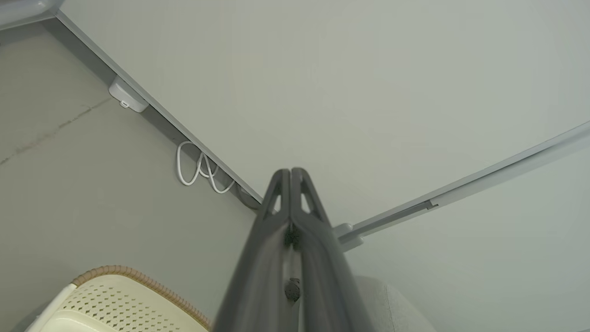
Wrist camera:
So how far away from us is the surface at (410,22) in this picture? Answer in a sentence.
In this image, the depth of the surface at (410,22) is roughly 56.3cm.
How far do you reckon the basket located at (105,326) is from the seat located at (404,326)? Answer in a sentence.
The estimated distance from the seat located at (404,326) to the basket located at (105,326) is 56.1cm.
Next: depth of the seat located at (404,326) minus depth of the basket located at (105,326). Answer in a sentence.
The depth gap between the basket located at (105,326) and the farther seat located at (404,326) is 14.5cm.
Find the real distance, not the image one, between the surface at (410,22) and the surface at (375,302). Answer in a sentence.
The distance separating the surface at (410,22) and the surface at (375,302) is roughly 60.5cm.
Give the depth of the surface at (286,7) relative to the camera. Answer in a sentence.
From where the picture was taken, the surface at (286,7) is about 56.0cm away.
